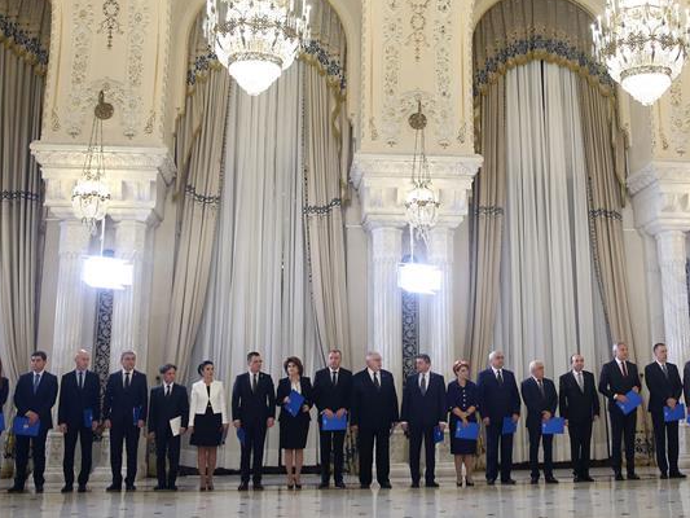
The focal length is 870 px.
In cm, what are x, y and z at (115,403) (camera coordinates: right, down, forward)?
(-231, 146, 890)

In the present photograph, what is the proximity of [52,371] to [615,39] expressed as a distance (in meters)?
6.82

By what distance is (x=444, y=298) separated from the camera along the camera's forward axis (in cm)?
1013

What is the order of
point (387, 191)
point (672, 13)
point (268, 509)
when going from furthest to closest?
point (387, 191), point (672, 13), point (268, 509)

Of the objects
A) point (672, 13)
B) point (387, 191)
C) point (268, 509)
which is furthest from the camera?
point (387, 191)

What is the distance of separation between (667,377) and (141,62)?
706cm

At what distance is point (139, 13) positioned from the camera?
34.3 feet

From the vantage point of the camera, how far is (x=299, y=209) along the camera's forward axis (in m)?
11.4

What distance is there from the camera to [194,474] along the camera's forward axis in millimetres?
10535

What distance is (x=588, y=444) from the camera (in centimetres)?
946

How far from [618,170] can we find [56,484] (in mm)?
8108

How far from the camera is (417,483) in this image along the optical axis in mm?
8987

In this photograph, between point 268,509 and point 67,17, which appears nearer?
point 268,509

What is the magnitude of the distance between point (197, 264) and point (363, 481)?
12.1ft

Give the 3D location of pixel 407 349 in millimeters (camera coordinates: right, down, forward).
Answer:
(755, 1088, 10578)

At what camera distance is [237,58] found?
6944mm

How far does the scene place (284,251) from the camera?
1132cm

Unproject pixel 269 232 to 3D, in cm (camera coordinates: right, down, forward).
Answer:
(-97, -35, 1132)

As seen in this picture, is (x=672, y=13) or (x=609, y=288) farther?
(x=609, y=288)

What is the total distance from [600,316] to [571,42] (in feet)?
13.0

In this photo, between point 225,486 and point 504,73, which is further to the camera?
point 504,73

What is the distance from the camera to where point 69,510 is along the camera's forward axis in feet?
22.8

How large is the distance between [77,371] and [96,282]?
1.01 meters
